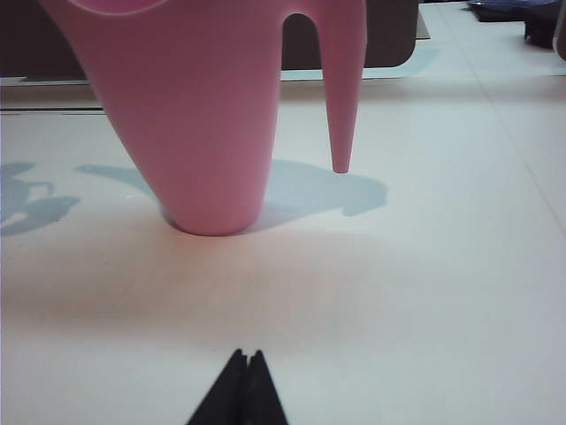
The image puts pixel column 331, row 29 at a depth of 10 inches.
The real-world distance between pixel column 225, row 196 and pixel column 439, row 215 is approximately 7 inches.
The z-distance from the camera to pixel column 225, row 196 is 13 inches.
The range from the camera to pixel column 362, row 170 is 17 inches.
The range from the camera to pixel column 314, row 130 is 21 inches.
